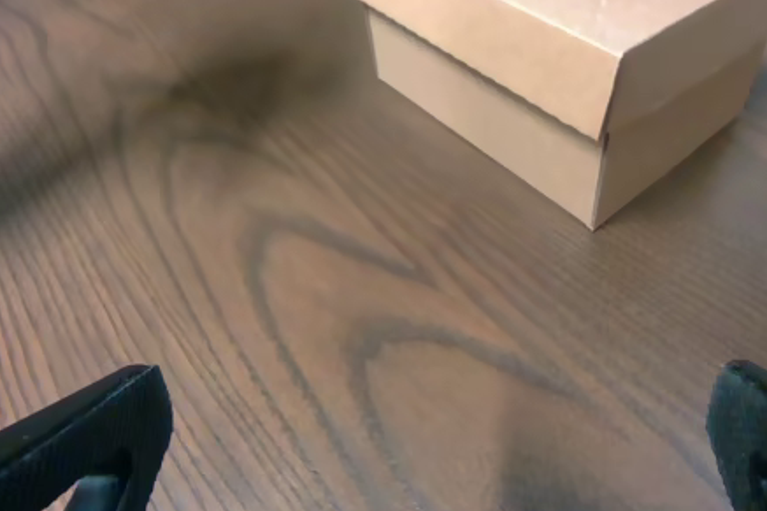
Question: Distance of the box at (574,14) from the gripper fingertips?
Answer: Looks like 18 cm.

